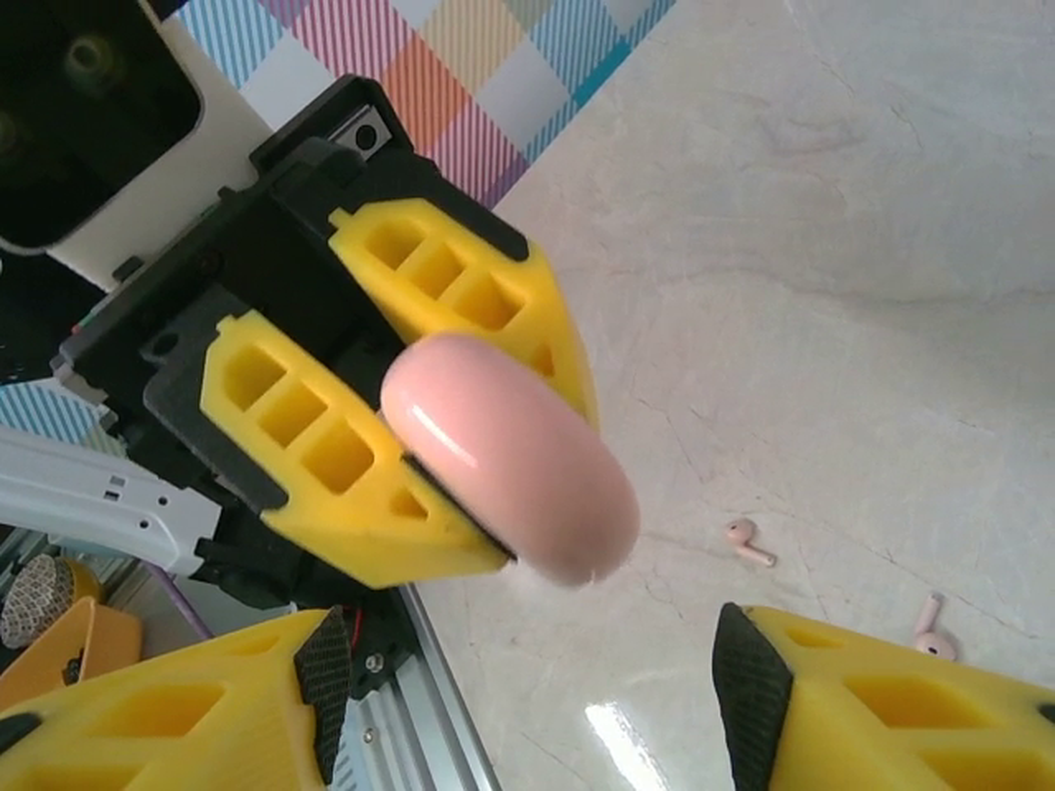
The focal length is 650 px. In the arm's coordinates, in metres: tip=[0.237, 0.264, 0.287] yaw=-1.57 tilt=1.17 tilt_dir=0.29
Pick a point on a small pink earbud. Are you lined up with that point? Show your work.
Small pink earbud: at (742, 531)
Spot straight below the gripper: (897, 785)
Gap right in the picture ≈ -0.040 m
Gap up in the picture ≈ 0.126 m
Picture right, in the arm's axes = (cos(yaw), sin(yaw)) = (cos(-1.57), sin(-1.57)) = (0.001, -1.000)
Picture up, in the arm's axes = (-sin(yaw), cos(yaw)) = (1.000, 0.001)
Move = gap right * picture right + gap up * picture up = -0.040 * (0.001, -1.000) + 0.126 * (1.000, 0.001) = (0.126, 0.040) m
Target = tip + move = (0.237, 0.264) + (0.126, 0.040) = (0.363, 0.304) m
Distance to move = sqrt(0.126^2 + 0.040^2) = 0.132 m
Lined up (within 0.02 m)? 0.132 >= 0.02, so no
